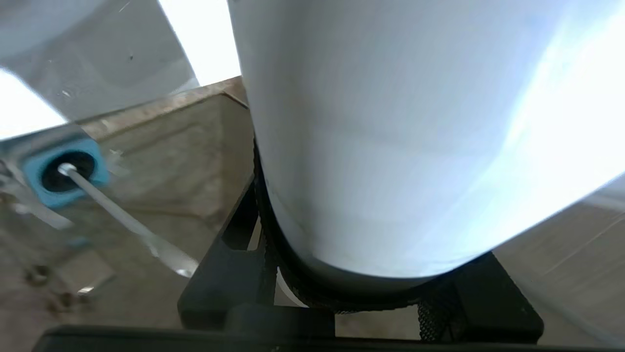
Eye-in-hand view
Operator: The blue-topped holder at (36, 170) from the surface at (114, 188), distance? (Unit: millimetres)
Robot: about 143 millimetres
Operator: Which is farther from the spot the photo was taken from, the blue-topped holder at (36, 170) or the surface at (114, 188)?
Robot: the surface at (114, 188)
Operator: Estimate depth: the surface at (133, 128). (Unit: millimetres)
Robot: about 612 millimetres
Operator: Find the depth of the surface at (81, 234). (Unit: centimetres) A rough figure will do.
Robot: about 45 centimetres
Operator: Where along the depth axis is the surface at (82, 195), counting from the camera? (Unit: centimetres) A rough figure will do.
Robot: about 47 centimetres
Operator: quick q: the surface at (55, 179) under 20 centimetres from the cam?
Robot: nope
